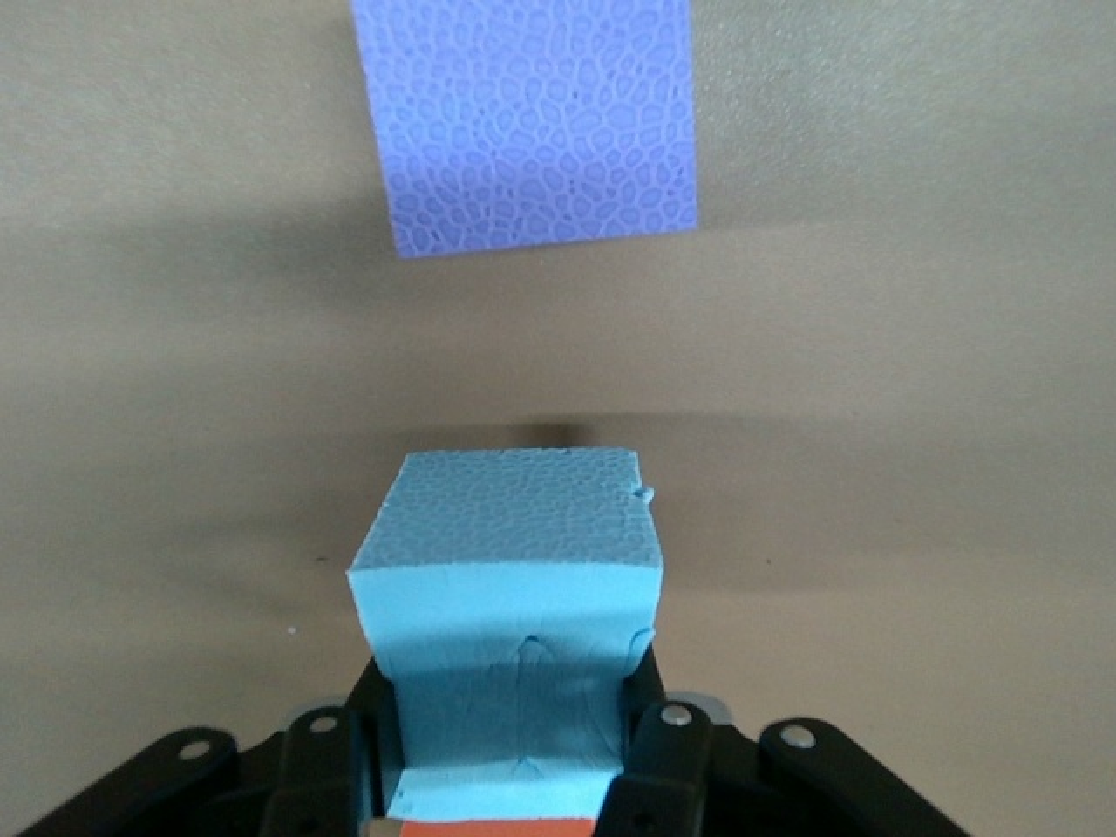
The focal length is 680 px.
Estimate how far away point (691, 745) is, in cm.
10.9
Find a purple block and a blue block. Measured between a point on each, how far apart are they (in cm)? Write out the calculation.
Purple block: pixel (522, 121), depth: about 13.2 cm
Blue block: pixel (504, 522), depth: about 14.1 cm
Offset in the image plane: about 8.0 cm
Depth offset = 14.1 - 13.2 = 0.9 cm
Distance = sqrt(offset in the image plane^2 + depth offset^2) = sqrt(8.0^2 + 0.9^2) = 8.1 cm
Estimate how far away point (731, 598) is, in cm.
23.0
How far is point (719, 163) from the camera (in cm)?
17.9
